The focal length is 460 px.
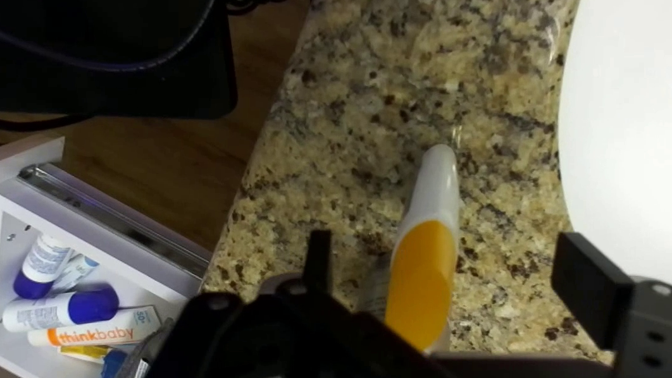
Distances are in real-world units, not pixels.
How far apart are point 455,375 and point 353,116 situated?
0.581 feet

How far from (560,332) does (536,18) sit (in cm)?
17.9

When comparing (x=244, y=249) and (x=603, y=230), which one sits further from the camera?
(x=244, y=249)

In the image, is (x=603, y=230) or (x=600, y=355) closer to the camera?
(x=603, y=230)

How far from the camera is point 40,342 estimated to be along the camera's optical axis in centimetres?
56.0

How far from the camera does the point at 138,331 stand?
0.538 metres

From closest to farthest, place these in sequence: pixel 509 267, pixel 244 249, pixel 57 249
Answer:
pixel 509 267
pixel 244 249
pixel 57 249

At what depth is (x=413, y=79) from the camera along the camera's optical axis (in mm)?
231

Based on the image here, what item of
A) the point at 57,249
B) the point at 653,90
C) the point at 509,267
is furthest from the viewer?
the point at 57,249

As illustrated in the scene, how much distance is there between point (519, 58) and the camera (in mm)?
215

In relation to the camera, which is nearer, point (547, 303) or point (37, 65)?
point (547, 303)

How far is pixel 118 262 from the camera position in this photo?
1.463 ft

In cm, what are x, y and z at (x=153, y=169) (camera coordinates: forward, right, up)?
(142.1, -54.4, 5.7)

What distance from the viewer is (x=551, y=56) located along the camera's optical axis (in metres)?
0.211

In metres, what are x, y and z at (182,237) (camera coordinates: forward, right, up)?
(0.500, -0.162, -0.051)

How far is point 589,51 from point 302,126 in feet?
0.476

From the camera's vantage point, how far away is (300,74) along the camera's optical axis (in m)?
0.244

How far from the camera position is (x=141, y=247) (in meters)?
0.465

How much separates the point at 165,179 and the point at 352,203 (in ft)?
4.154

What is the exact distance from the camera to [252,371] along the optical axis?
0.114m

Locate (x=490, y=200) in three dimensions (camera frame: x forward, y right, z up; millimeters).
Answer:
(247, 83, -6)

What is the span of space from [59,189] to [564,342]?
1.564 feet

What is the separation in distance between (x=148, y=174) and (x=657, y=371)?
4.881 feet
